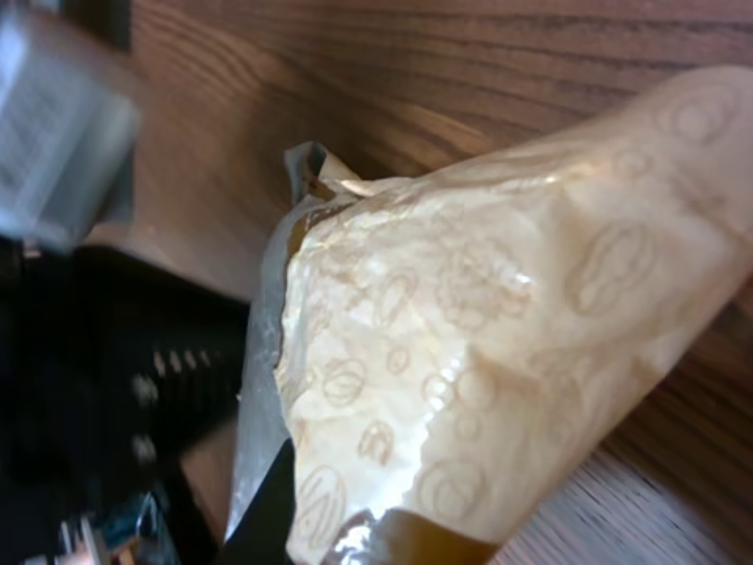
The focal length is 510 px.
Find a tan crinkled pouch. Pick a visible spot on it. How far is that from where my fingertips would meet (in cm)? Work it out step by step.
Where the fingertips would meet: pixel (358, 467), depth ≈ 9.5 cm
Tan crinkled pouch: pixel (509, 291), depth ≈ 6.5 cm
Ahead = object depth - fingertip depth = 6.5 - 9.5 = -3.0 cm
Right of the fingertips ≈ 1.9 cm
Down from the fingertips ≈ -3.3 cm
Straight-line distance = √(ahead² + right² + down²) = √((-3.0)² + 1.9² + (-3.3)²) = 4.8 cm
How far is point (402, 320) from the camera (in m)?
0.07
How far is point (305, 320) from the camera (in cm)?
8.3
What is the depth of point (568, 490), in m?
0.13
